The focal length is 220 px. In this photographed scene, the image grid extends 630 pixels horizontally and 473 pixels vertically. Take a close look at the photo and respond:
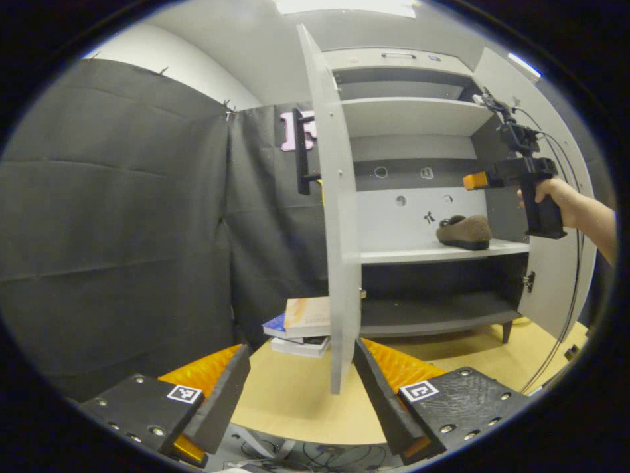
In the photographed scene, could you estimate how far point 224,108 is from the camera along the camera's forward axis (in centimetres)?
116.4

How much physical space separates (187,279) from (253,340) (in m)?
0.655

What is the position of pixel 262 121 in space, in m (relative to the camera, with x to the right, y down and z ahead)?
(-0.306, -0.811, 1.102)

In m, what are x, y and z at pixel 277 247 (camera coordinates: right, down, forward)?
(-0.196, 0.066, 1.102)

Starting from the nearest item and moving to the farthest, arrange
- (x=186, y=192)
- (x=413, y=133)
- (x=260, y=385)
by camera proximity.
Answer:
(x=260, y=385) → (x=413, y=133) → (x=186, y=192)

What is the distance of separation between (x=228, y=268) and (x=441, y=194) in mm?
1096

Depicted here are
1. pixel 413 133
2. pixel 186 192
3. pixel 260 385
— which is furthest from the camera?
pixel 186 192

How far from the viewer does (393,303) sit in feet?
1.930

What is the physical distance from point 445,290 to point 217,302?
104.5 cm

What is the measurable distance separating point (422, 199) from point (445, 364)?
0.607 metres

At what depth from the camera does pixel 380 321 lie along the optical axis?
18.79 inches

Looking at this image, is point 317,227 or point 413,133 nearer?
point 413,133

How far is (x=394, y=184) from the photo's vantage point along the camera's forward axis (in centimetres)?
71.3

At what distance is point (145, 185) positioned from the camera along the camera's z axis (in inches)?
25.75

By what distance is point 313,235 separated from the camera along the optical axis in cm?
107.0

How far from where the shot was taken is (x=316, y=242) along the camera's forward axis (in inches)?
42.09

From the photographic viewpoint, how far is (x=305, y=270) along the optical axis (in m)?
1.086

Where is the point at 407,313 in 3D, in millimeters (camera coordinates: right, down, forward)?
(258, 236, 509)

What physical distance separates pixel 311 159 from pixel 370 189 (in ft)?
1.485

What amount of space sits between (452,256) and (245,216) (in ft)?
3.320

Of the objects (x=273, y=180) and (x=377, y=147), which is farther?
(x=273, y=180)

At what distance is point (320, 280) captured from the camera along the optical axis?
3.528 feet

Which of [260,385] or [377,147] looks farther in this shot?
[377,147]
